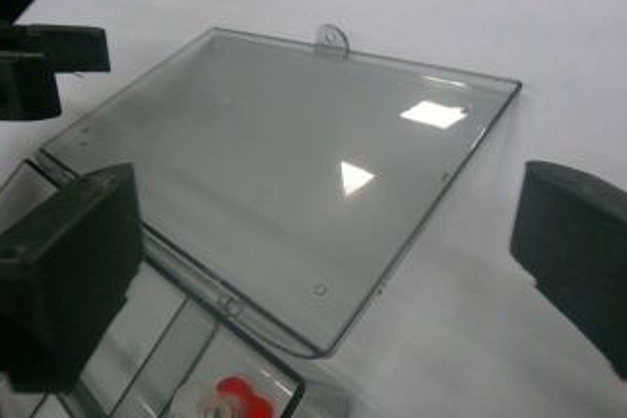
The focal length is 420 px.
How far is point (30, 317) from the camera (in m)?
0.061
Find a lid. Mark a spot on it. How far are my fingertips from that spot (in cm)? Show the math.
Where the fingertips would meet: at (329, 209), depth: about 11.2 cm
Lid: at (297, 144), depth: about 19.4 cm
Ahead = object depth - fingertip depth = 19.4 - 11.2 = 8.2 cm
Right of the fingertips: about -0.8 cm
Down from the fingertips: about -2.5 cm
Total distance = sqrt(ahead^2 + right^2 + down^2) = sqrt(8.2^2 + (-0.8)^2 + (-2.5)^2) = 8.6 cm
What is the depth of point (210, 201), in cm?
20.1
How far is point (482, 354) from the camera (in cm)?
12.6
